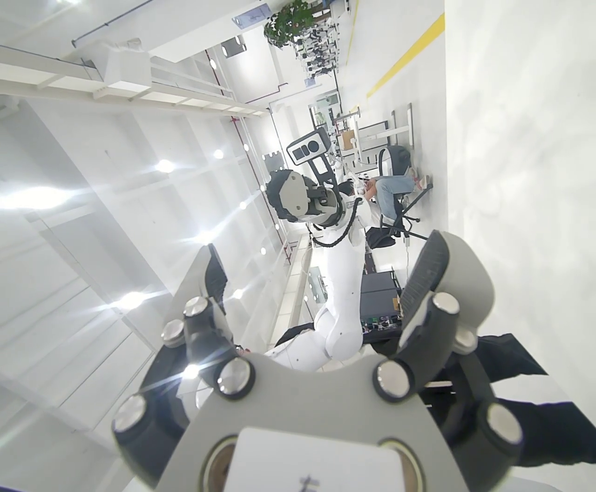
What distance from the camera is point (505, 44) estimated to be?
0.23 m

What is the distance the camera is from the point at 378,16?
8.880ft

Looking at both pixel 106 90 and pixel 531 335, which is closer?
pixel 531 335

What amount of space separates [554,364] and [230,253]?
5.91m

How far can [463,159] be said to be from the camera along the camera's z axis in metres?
0.35

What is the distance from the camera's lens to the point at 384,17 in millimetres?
2510

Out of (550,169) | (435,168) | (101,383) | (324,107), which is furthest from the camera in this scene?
(324,107)

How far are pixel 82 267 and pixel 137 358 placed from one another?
1894 mm

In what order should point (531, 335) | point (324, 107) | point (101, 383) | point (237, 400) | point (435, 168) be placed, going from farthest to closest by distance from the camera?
1. point (324, 107)
2. point (101, 383)
3. point (435, 168)
4. point (531, 335)
5. point (237, 400)

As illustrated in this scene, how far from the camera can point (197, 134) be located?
18.314 feet

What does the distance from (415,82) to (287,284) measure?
6.21m

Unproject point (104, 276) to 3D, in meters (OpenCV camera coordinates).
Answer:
(-3.690, 0.804, 3.623)

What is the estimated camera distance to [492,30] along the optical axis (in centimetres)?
24.8

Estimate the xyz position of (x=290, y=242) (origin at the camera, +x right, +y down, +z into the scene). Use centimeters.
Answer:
(-95.8, 47.7, 795.7)

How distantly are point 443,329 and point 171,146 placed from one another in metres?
6.26

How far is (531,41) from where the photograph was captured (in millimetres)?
203

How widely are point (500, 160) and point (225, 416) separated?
374mm

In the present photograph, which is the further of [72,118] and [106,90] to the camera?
[106,90]

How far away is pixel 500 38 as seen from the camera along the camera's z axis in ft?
0.78

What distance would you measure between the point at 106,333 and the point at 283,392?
5.39 m

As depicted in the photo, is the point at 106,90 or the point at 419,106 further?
the point at 106,90

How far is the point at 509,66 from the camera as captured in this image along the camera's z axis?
0.23 metres

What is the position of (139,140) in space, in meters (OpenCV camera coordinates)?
(-3.700, -1.870, 4.361)
